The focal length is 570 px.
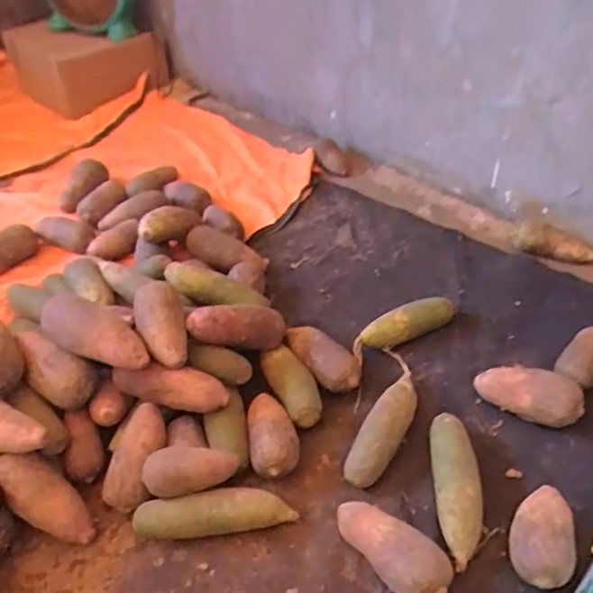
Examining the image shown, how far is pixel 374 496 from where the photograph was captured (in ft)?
2.608

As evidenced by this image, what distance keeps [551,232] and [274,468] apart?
0.689m

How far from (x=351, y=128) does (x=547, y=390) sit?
2.474ft

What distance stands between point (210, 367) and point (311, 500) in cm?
23.7

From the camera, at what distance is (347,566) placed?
722 mm

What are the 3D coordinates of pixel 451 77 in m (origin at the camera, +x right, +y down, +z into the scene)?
(0.293, -0.415, 1.082)

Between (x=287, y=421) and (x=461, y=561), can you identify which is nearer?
(x=461, y=561)

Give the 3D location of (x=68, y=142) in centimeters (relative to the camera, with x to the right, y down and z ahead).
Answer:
(-54.5, -36.6, 136.3)

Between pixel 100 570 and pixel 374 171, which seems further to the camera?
pixel 374 171

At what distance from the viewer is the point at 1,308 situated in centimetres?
100.9

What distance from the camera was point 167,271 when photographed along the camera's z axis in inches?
36.06

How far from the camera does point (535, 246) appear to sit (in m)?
1.083

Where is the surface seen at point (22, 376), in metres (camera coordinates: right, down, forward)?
(-0.364, 0.106, 0.761)

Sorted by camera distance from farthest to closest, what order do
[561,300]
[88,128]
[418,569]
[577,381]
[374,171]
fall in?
[88,128] > [374,171] > [561,300] > [577,381] > [418,569]

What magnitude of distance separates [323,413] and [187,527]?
0.867 feet

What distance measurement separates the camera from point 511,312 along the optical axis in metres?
1.005

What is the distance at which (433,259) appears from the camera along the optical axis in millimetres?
1123

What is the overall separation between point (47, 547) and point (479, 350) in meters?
0.701

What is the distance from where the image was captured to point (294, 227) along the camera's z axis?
3.913ft

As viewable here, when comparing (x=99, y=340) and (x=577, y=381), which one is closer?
(x=99, y=340)

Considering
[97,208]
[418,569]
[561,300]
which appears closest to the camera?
[418,569]

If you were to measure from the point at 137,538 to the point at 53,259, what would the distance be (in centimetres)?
59.7

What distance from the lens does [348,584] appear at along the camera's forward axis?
704 millimetres
